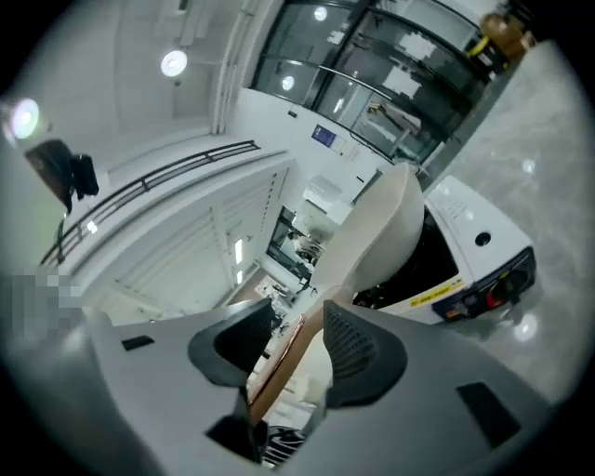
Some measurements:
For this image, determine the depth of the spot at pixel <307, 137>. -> 2.45 m
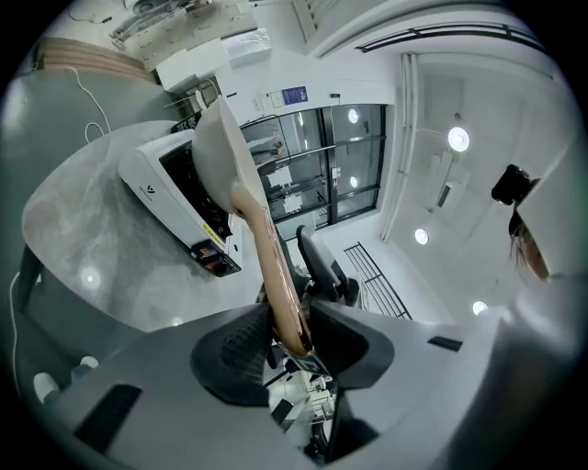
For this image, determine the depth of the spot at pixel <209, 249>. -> 0.25 m
